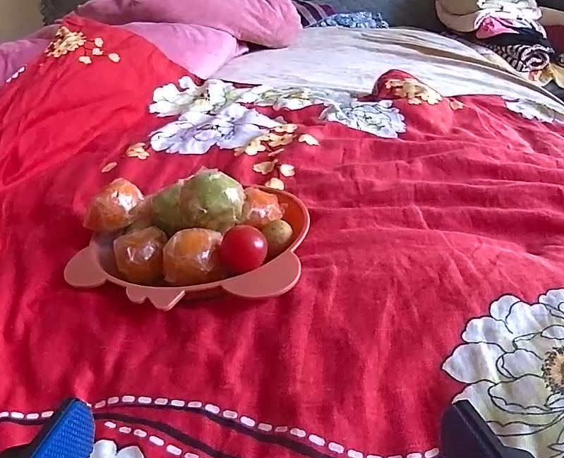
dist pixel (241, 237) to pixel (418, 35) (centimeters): 157.8
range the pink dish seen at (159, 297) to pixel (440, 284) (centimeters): 16.0
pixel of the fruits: (194, 233)
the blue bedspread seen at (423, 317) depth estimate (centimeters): Not in frame.
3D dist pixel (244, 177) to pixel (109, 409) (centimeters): 23.9
